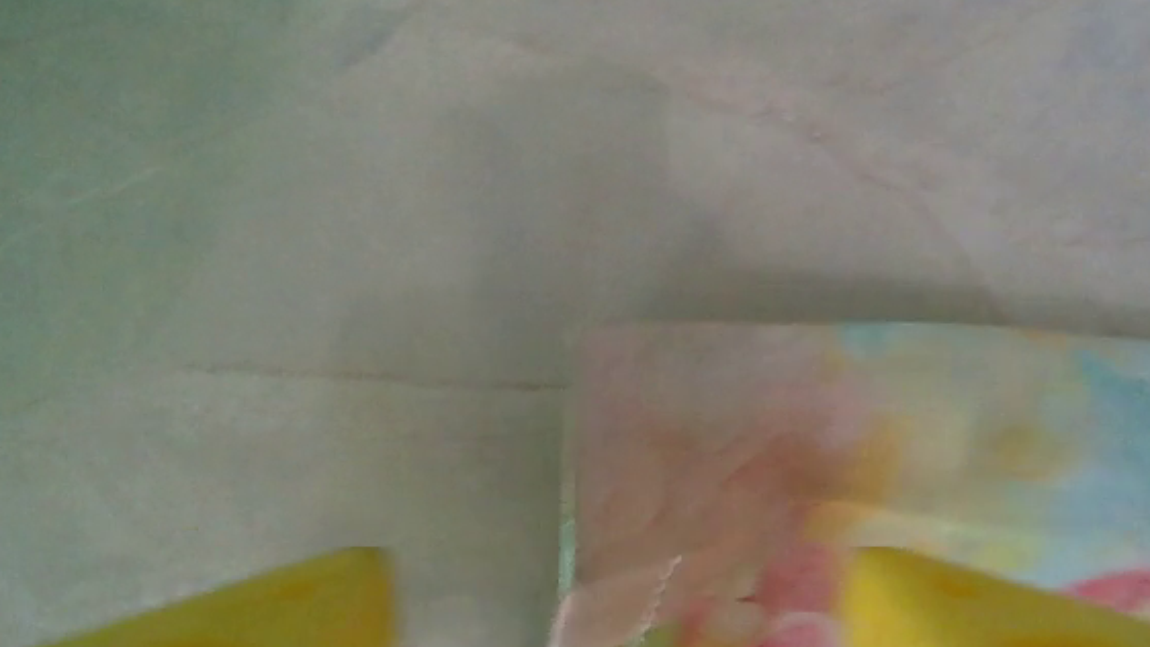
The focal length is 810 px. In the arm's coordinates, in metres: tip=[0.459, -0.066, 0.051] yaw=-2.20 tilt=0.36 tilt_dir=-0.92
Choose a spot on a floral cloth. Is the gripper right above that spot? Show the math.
Floral cloth: pixel (1103, 469)
Where the gripper would land: (607, 541)
Gap right in the image ~ 0.066 m
Gap up in the image ~ 0.007 m
Image right, in the arm's axes = (cos(yaw), sin(yaw)) = (cos(-2.20), sin(-2.20)) = (-0.589, -0.808)
Image up, in the arm's axes = (-sin(yaw), cos(yaw)) = (0.808, -0.589)
Move = gap right * image right + gap up * image up = 0.066 * (-0.589, -0.808) + 0.007 * (0.808, -0.589) = (-0.033, -0.057) m
New position = tip + move = (0.459, -0.066) + (-0.033, -0.057) = (0.426, -0.123) m
Distance to move = sqrt((-0.033)**2 + (-0.057)**2) = 0.066 m
Lined up (within 0.02 m)? 0.066 >= 0.02, so no
